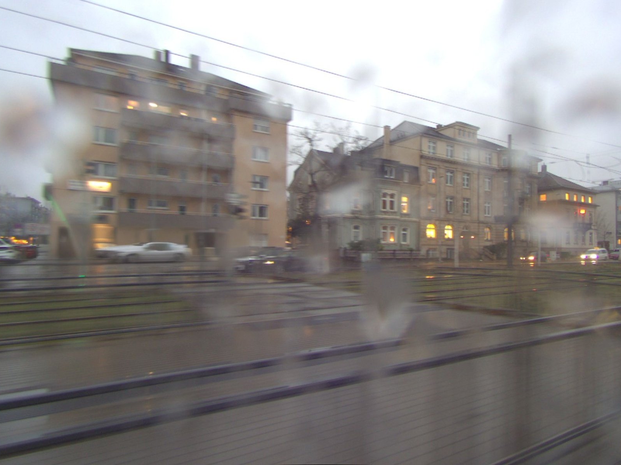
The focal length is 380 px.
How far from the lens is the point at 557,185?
6794cm

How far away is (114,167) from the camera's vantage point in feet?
109

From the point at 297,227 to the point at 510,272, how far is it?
3956 centimetres

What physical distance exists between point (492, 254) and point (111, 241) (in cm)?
4653

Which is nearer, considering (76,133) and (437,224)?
(76,133)

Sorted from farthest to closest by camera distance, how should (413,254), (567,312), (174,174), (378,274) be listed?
1. (413,254)
2. (174,174)
3. (378,274)
4. (567,312)

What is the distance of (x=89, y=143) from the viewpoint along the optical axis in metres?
32.3

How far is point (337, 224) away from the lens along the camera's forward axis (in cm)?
4426

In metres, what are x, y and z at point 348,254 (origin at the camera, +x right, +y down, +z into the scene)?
(4.23, 2.38, 42.00)

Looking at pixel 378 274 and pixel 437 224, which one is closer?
pixel 378 274

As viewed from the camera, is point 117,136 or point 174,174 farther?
point 174,174

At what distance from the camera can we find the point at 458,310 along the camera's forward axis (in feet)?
27.5

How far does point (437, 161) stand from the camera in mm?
52447

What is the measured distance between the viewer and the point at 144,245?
113 feet

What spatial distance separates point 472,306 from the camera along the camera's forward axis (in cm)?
843

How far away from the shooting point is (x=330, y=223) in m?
45.6

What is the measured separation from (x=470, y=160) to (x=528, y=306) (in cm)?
5113

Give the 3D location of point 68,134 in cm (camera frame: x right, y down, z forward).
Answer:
(-1938, -756, 3168)

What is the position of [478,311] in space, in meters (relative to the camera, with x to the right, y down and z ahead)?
(3.62, 1.64, 8.07)

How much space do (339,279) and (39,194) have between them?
28.3m

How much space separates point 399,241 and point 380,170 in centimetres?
928

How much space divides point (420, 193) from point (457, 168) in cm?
819

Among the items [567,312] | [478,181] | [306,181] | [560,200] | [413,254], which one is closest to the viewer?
[567,312]
